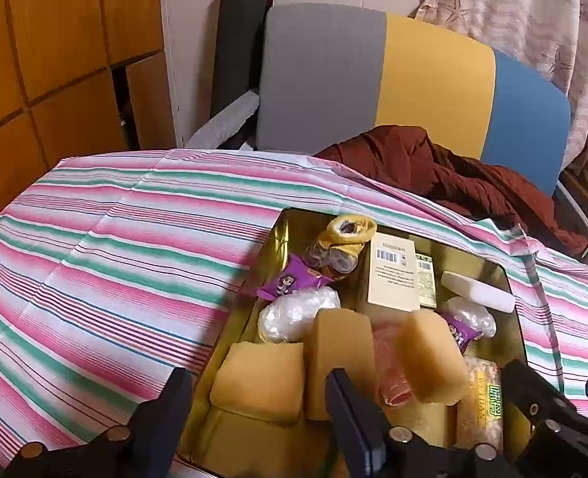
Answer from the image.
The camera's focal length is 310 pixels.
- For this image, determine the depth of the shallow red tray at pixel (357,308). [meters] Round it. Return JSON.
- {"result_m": null}
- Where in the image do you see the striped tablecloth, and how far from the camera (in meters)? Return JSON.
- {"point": [91, 283], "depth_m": 0.30}
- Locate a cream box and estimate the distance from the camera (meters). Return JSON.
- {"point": [393, 273], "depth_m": 0.28}
